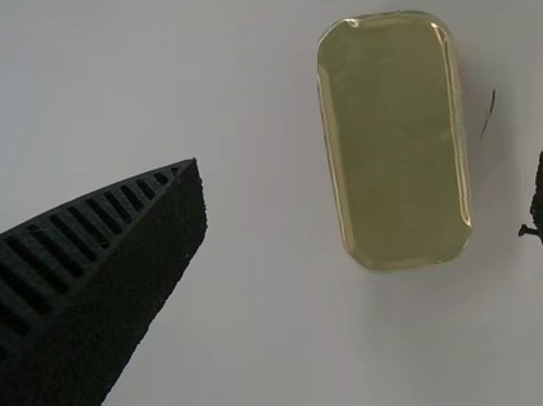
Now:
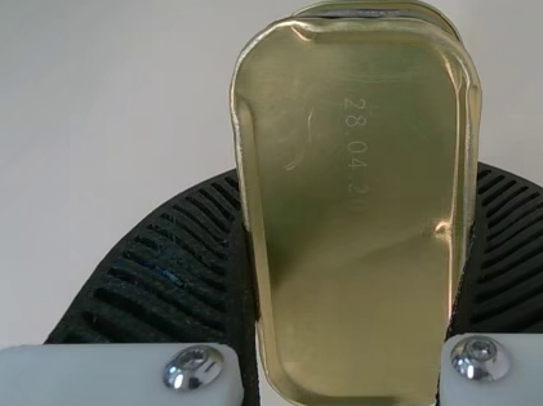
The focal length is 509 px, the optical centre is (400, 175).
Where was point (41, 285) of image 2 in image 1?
[149, 116]
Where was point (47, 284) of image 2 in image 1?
[155, 115]
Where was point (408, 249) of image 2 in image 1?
moved
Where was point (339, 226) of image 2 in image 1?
moved
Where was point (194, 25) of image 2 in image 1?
out of view
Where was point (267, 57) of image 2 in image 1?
moved
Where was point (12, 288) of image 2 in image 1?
[116, 113]
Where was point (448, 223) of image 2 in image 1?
moved
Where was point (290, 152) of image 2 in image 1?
moved
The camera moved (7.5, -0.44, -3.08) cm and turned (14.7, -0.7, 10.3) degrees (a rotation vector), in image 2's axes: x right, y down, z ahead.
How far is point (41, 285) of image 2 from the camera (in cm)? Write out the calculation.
In image 1: (149, 116)
Lens distortion: too large to triangulate
Estimated depth ≈ 25.5 cm
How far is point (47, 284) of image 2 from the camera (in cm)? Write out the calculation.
In image 1: (155, 115)
Lens distortion: too large to triangulate
Estimated depth ≈ 25.5 cm
